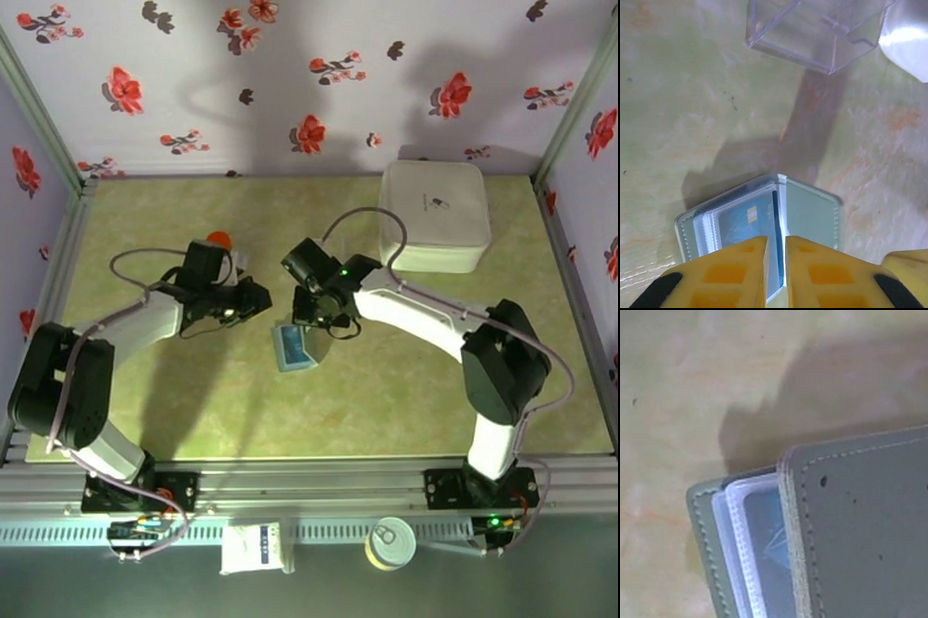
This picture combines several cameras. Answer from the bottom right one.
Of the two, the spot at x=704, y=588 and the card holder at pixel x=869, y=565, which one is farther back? The spot at x=704, y=588
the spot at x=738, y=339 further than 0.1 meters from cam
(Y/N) Y
